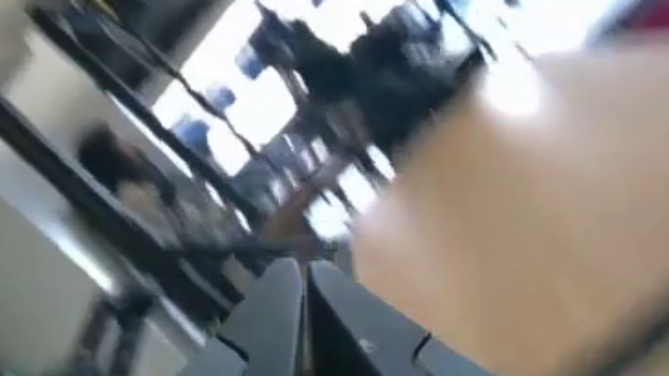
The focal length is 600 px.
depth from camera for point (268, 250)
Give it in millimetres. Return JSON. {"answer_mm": 804}
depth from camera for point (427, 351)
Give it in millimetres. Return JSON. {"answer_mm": 73}
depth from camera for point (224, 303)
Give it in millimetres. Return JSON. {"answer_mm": 810}
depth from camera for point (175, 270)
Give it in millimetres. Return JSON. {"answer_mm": 788}
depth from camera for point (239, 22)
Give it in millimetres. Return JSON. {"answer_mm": 4645}
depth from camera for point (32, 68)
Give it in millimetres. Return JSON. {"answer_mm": 4256}
